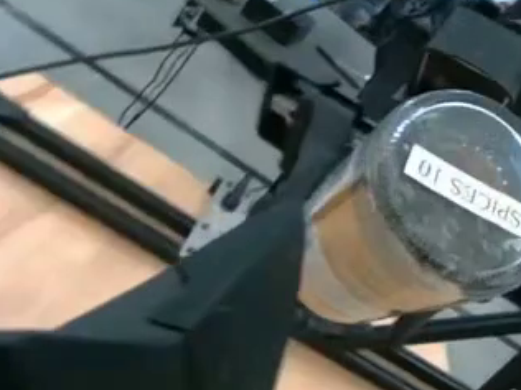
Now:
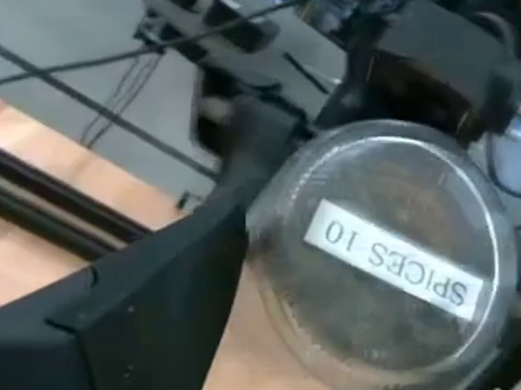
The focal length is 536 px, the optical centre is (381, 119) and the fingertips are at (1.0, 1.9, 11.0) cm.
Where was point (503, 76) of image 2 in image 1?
out of view
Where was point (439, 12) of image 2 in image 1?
[480, 19]
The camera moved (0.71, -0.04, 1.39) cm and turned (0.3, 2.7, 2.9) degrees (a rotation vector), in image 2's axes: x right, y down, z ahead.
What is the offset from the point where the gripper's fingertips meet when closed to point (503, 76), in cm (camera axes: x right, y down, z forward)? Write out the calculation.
Same point in image 1: out of view, so can't triangulate
Estimated depth ≈ 20.8 cm
Right of the camera = (x - centre x) * depth / focal length = (503 - 381) * 20.8 / 536 = 4.7 cm
Down from the camera = (y - centre y) * depth / focal length = (76 - 119) * 20.8 / 536 = -1.7 cm
Offset = (right, down, depth) - fingertips = (4.7, -1.7, 20.8) - (1.0, 1.9, 11.0) = (3.7, -3.6, 9.8) cm
Between the fingers? no
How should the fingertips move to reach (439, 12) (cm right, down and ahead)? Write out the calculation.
Same point in image 1: (480, 19)
Lens distortion: small, but the point shifts too little to triangulate reliably
Estimated depth ≈ 21.9 cm
Right of the camera = (x - centre x) * depth / focal length = (439 - 381) * 21.9 / 536 = 2.4 cm
Down from the camera = (y - centre y) * depth / focal length = (12 - 119) * 21.9 / 536 = -4.4 cm
Offset = (right, down, depth) - fingertips = (2.4, -4.4, 21.9) - (1.0, 1.9, 11.0) = (1.4, -6.3, 10.9) cm
Between the fingers? no
